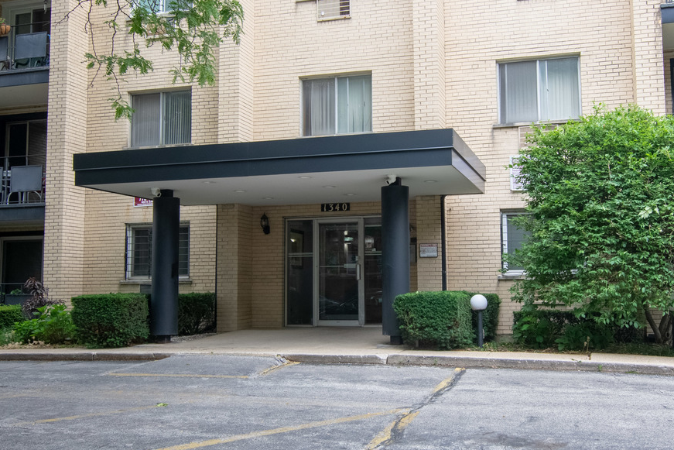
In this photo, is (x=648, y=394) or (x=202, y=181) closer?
(x=648, y=394)

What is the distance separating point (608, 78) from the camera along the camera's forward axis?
14.2m

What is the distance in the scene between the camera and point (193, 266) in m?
16.6

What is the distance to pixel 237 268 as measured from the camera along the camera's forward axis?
16.0 metres

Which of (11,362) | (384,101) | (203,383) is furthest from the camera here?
(384,101)

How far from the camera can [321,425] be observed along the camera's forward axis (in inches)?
264

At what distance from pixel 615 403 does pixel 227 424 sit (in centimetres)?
407

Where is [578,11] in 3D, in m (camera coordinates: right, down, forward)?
(5.09, -4.49, 14.57)

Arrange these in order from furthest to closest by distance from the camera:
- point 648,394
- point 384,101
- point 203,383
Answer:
1. point 384,101
2. point 203,383
3. point 648,394

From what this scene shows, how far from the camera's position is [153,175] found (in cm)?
1278

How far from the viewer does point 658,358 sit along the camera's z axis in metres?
10.2

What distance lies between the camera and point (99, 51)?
18000mm

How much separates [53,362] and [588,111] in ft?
36.3

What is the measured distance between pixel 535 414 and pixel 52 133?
14.1 meters

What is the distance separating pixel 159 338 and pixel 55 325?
6.74ft

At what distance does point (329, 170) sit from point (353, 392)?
172 inches

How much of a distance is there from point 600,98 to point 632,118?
3162 millimetres

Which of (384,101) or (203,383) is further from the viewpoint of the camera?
(384,101)

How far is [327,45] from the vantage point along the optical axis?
1625 cm

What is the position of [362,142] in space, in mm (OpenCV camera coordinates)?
(433, -1332, 11534)

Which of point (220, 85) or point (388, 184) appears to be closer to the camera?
point (388, 184)

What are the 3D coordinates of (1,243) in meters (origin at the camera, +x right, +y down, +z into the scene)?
(-9.14, 0.51, 20.37)

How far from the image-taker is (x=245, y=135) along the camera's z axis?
16368 millimetres
